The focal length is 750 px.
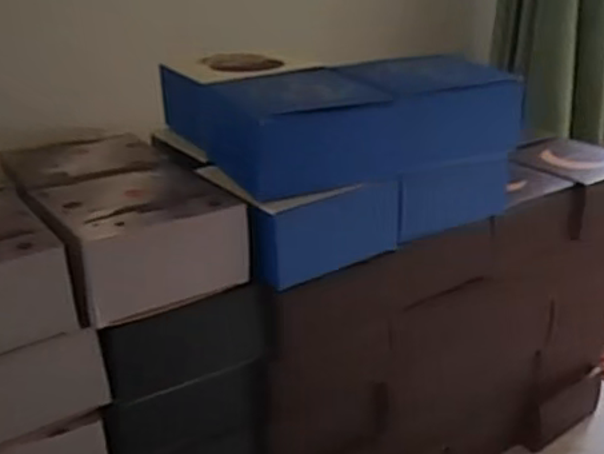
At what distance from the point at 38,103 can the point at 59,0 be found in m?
0.193

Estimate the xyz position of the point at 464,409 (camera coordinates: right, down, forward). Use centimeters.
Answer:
(12.0, 13.4, 55.0)

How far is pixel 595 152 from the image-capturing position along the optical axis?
0.589 metres

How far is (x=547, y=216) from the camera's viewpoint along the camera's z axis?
20.40 inches

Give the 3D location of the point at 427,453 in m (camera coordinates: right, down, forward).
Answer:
(0.090, 0.163, 0.539)

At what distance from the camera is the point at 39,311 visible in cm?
33.2

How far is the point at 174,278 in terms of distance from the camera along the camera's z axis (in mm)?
368

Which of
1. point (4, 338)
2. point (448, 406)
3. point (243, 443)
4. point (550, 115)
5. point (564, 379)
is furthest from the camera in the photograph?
point (550, 115)

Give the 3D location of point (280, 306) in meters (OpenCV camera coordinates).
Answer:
(-0.011, 0.042, 0.399)

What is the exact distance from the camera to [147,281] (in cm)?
35.9

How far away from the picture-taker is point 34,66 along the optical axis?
1.334 m

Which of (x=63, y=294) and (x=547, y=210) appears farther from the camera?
(x=547, y=210)

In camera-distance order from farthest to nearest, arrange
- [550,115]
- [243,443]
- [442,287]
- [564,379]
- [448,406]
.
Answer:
[550,115], [564,379], [448,406], [442,287], [243,443]

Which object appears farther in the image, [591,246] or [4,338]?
[591,246]

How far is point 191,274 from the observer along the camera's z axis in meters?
0.374

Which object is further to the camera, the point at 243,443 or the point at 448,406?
the point at 448,406

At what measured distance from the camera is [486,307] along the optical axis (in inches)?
20.53

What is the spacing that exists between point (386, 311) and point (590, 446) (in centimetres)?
26.3

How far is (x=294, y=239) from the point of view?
389 millimetres

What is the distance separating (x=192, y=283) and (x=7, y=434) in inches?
4.30

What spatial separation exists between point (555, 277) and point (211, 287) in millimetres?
290

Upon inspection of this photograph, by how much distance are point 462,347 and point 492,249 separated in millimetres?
76

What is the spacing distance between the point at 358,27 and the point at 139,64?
44.8 centimetres
